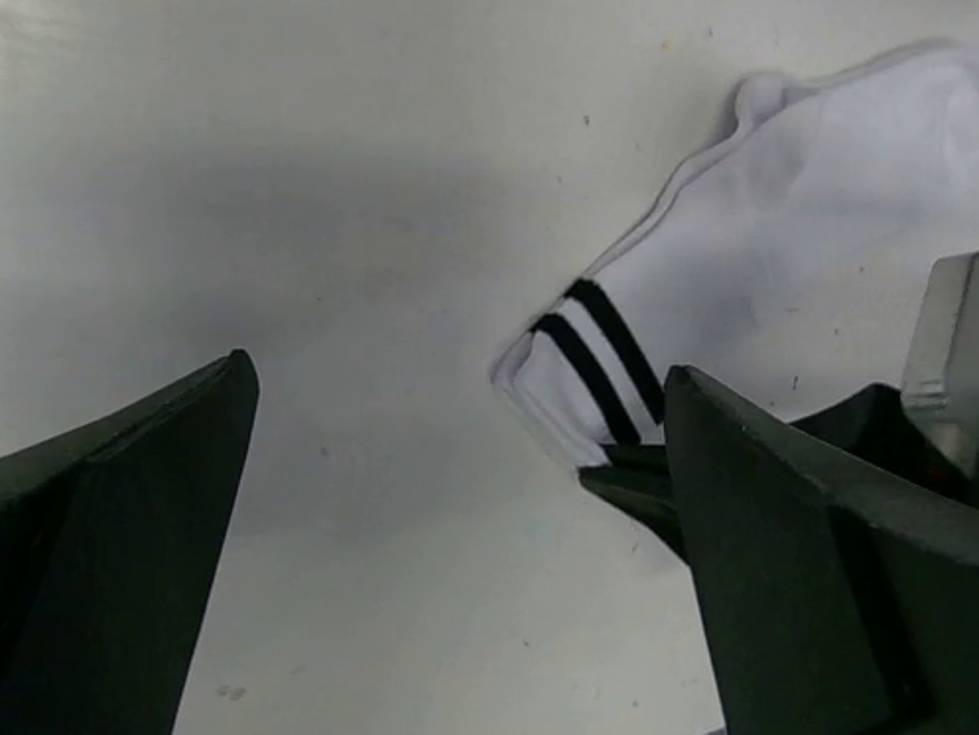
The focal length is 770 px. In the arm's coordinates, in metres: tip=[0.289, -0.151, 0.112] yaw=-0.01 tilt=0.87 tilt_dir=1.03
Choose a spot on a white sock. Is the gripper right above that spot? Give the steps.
White sock: at (838, 162)
Going straight down, the gripper lands at: (302, 298)
Gap right in the picture ≈ 0.239 m
Gap up in the picture ≈ 0.042 m
Picture right, in the arm's axes = (cos(yaw), sin(yaw)) = (cos(-0.01), sin(-0.01)) = (1.000, -0.010)
Picture up, in the arm's axes = (-sin(yaw), cos(yaw)) = (0.010, 1.000)
Move = gap right × picture right + gap up × picture up = 0.239 × (1.000, -0.010) + 0.042 × (0.010, 1.000) = (0.239, 0.040) m
New position = tip + move = (0.289, -0.151) + (0.239, 0.040) = (0.528, -0.111) m
Distance to move = √(0.239² + 0.040²) = 0.242 m
Lined up (within 0.02 m)? 0.242 ≥ 0.02, so no
